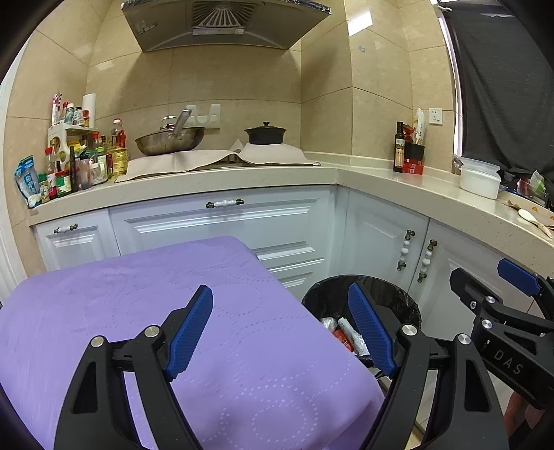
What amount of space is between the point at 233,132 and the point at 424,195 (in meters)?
1.014

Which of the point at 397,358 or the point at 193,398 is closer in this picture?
the point at 397,358

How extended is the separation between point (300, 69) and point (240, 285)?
1.318 meters

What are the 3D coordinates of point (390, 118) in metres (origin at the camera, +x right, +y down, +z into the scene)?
(0.536, -0.559, 0.826)

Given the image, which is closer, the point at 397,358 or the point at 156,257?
the point at 397,358

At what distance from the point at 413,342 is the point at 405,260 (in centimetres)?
53.8

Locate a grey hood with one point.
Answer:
(221, 24)

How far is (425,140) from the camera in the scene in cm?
84.4

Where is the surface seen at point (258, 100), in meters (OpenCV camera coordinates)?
(-0.127, -0.763, 1.049)

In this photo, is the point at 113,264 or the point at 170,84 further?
the point at 170,84

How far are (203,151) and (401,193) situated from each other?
646mm

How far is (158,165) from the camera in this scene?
0.646m

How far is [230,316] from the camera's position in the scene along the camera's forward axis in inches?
11.75

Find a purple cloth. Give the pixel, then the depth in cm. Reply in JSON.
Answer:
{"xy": [155, 288], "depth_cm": 34.7}

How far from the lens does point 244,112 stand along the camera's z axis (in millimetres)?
1052

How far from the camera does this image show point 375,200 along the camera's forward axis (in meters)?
0.602

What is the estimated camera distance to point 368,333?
8.5 centimetres

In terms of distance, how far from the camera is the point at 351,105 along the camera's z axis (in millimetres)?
751

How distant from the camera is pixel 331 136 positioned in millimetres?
929
